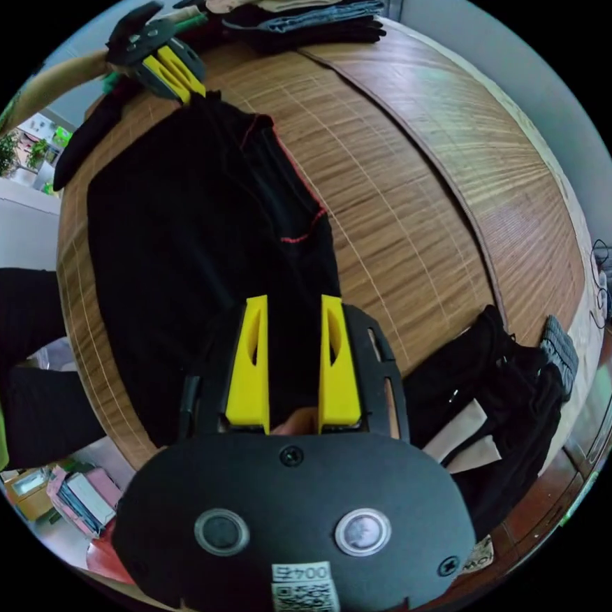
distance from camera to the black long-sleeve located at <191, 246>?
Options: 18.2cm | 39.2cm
18.2cm
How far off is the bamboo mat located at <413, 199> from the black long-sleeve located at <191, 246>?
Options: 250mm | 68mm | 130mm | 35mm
250mm
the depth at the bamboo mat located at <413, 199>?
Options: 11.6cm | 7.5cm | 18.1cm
18.1cm
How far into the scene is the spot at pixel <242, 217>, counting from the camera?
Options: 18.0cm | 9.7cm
18.0cm
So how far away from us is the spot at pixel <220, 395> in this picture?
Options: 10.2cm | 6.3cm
6.3cm
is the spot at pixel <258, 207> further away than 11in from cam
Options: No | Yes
No
